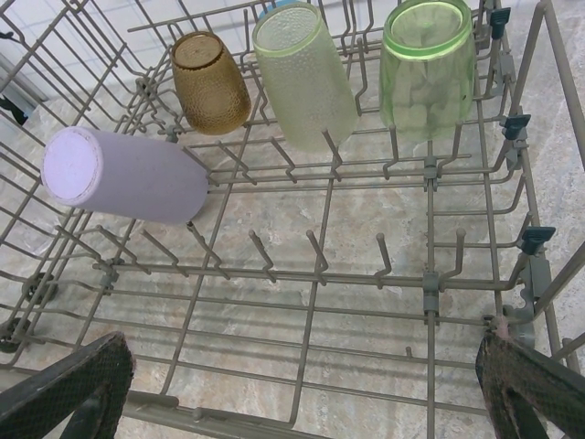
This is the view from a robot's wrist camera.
The camera is separated from the pale green tumbler @ <302, 69> by 0.28 m.
The camera is separated from the amber tumbler @ <212, 91> by 0.34 m.
The side of the gripper that the amber tumbler @ <212, 91> is on is the left.
From the hand camera's perspective, the amber tumbler @ <212, 91> is offset from the gripper centerline by 0.03 m up.
